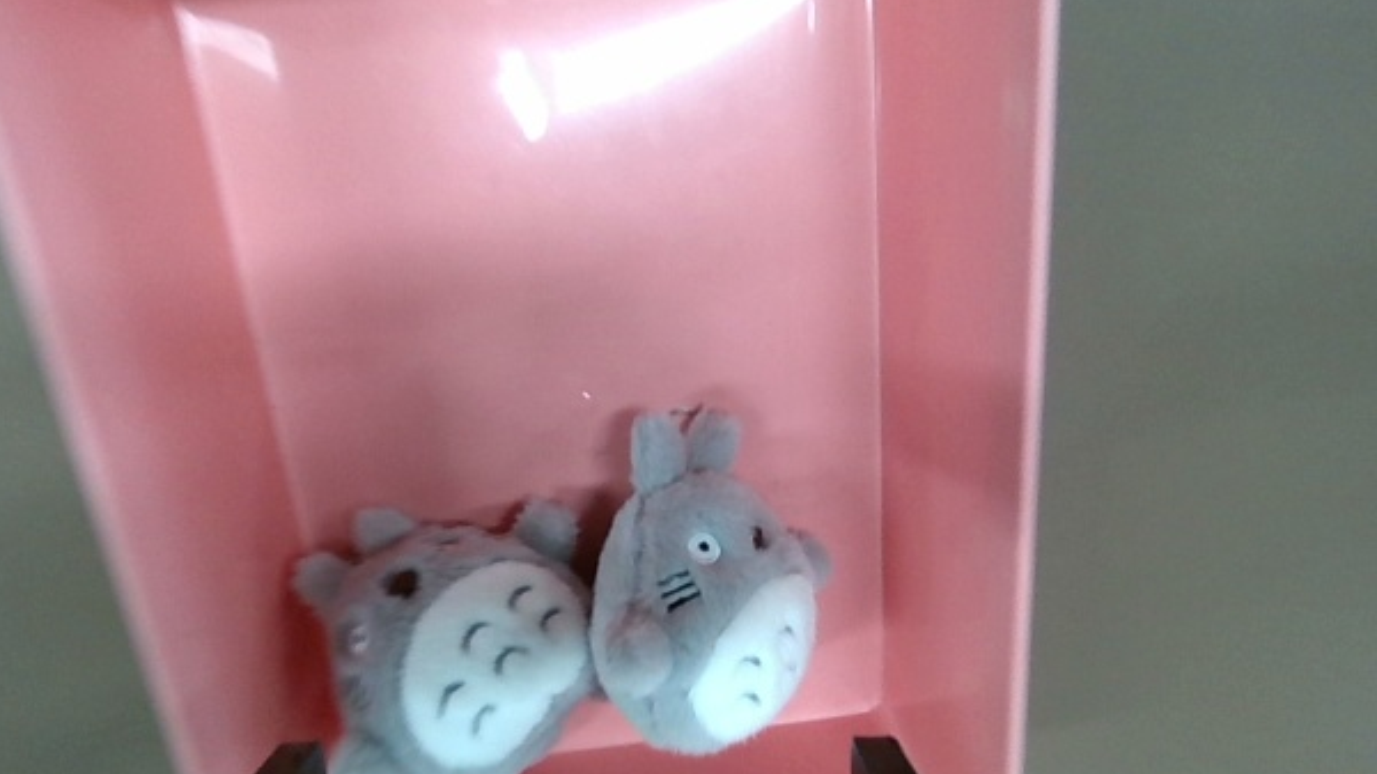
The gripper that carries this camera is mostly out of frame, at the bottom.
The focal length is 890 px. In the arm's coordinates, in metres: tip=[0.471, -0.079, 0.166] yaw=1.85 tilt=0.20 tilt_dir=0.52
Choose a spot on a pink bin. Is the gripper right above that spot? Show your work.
Pink bin: at (405, 180)
Going straight down, the gripper lands at: (589, 450)
Error right in the picture ~ -0.058 m
Error up in the picture ~ 0.097 m
Picture right, in the arm's axes = (cos(yaw), sin(yaw)) = (cos(1.85), sin(1.85)) = (-0.276, 0.961)
Picture up, in the arm's axes = (-sin(yaw), cos(yaw)) = (-0.961, -0.276)
Move = error right * picture right + error up * picture up = -0.058 * (-0.276, 0.961) + 0.097 * (-0.961, -0.276) = (-0.077, -0.083) m
New position = tip + move = (0.471, -0.079) + (-0.077, -0.083) = (0.394, -0.162) m
Length of the move = sqrt((-0.077)**2 + (-0.083)**2) = 0.113 m
Lined up (within 0.02 m)? 0.113 >= 0.02, so no
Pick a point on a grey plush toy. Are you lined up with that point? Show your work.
Grey plush toy: at (455, 623)
Going straight down, the gripper lands at: (589, 450)
Error right in the picture ~ -0.044 m
Error up in the picture ~ -0.038 m
Picture right, in the arm's axes = (cos(yaw), sin(yaw)) = (cos(1.85), sin(1.85)) = (-0.276, 0.961)
Picture up, in the arm's axes = (-sin(yaw), cos(yaw)) = (-0.961, -0.276)
Move = error right * picture right + error up * picture up = -0.044 * (-0.276, 0.961) + (-0.038) * (-0.961, -0.276) = (0.049, -0.032) m
New position = tip + move = (0.471, -0.079) + (0.049, -0.032) = (0.520, -0.111) m
Length of the move = sqrt(0.049**2 + (-0.032)**2) = 0.059 m
Lined up (within 0.02 m)? 0.059 >= 0.02, so no
